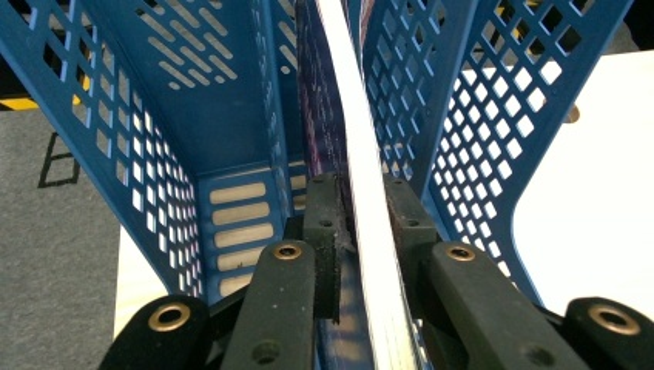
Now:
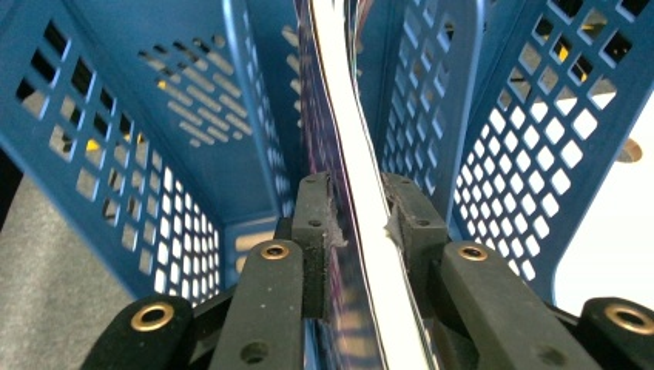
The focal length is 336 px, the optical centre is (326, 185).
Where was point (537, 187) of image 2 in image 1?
[504, 133]
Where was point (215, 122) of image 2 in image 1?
[197, 63]
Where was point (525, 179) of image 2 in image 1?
[493, 126]
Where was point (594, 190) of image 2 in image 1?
[555, 130]
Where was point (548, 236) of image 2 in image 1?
[511, 176]
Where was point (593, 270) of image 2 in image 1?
[539, 214]
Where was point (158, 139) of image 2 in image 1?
[136, 79]
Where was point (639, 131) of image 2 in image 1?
[579, 95]
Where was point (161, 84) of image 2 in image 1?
[142, 14]
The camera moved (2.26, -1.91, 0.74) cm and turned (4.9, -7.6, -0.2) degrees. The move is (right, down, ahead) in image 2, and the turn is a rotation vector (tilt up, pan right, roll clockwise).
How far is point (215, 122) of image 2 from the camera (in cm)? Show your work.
In image 1: (197, 63)
Lens distortion: small
With the camera's turn undone = (197, 63) rotated by (-4.9, 7.6, 0.2) degrees = (249, 98)
Parallax in x = 249 - 215 = 34 px
Pixels from centre = 249 - 326 = -77 px
Depth = (focal length * move right - pixels from centre * move ahead) / parallax = (336 * 2.26 - (-77) * 0.74) / 34 = (759.36 - (-56.98)) / 34 = 816.34 / 34 = 24.0 cm
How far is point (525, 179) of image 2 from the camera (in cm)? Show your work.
In image 1: (493, 126)
Lens distortion: small
With the camera's turn undone = (493, 126) rotated by (-4.9, 7.6, 0.2) degrees = (551, 152)
Parallax in y = 152 - 179 = -27 px
Pixels from centre = 152 - 185 = -33 px
Depth = (focal length * move down - pixels from centre * move ahead) / parallax = (336 * (-1.91) - (-33) * 0.74) / (-27) = (-641.76 - (-24.42)) / (-27) = -617.34 / (-27) = 22.9 cm
